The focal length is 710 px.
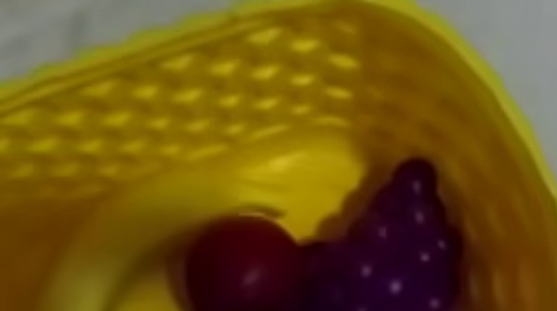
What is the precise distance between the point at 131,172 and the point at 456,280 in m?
0.152

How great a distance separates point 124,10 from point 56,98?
10.6 cm

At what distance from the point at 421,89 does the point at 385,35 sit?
2.7 centimetres

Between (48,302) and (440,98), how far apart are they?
19.5 centimetres

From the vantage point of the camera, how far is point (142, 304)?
321 mm

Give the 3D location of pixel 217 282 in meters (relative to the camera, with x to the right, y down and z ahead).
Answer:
(-0.025, 0.053, 0.293)

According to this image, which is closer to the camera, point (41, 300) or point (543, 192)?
point (543, 192)

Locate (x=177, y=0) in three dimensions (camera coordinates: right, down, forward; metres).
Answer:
(-0.051, -0.078, 0.353)

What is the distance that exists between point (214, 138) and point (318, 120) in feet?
0.163

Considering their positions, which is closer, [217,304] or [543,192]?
[543,192]

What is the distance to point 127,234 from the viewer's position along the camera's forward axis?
32.6 centimetres

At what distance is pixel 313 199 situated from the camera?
33.0 cm

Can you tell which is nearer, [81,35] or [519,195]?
[519,195]

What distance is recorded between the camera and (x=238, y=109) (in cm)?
31.0

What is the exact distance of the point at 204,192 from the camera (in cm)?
33.0

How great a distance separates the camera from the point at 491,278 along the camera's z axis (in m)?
0.277

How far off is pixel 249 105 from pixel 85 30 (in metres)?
0.104

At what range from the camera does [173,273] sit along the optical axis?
0.323 m

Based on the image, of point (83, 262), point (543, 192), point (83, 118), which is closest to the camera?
point (543, 192)

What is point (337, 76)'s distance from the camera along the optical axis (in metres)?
0.306

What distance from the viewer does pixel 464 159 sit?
283 mm

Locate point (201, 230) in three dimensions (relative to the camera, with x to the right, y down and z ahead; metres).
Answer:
(-0.035, 0.035, 0.324)

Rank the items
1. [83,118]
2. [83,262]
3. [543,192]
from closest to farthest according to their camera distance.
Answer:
[543,192]
[83,118]
[83,262]
